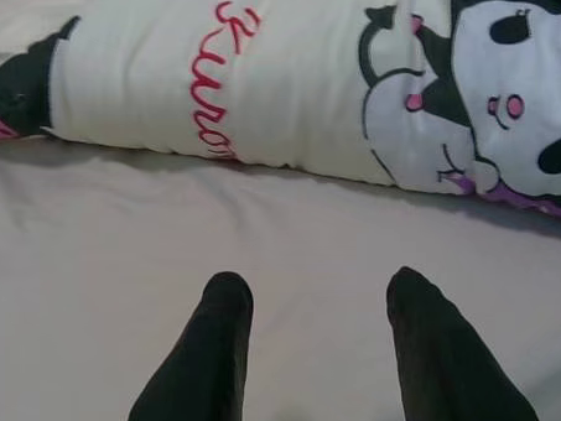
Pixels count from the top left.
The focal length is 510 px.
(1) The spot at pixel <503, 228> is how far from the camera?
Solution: 0.286 meters
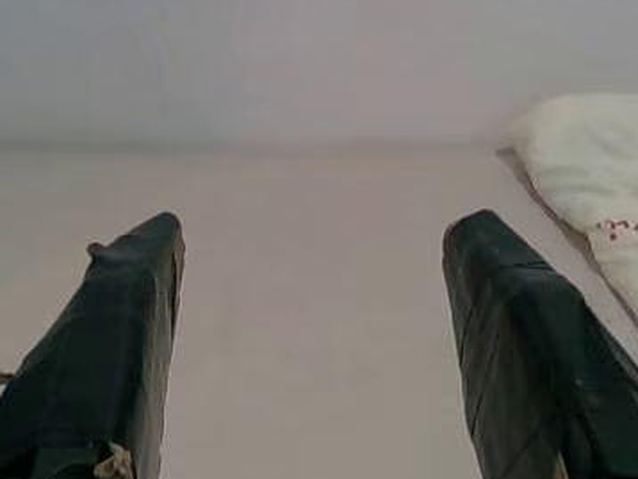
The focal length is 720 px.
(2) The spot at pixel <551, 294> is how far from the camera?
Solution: 0.082 meters
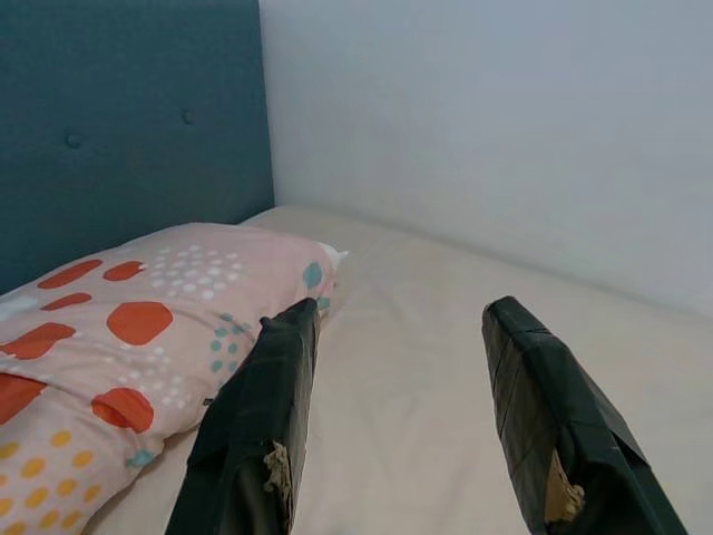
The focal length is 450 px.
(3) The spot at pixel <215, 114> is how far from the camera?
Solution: 0.888 meters
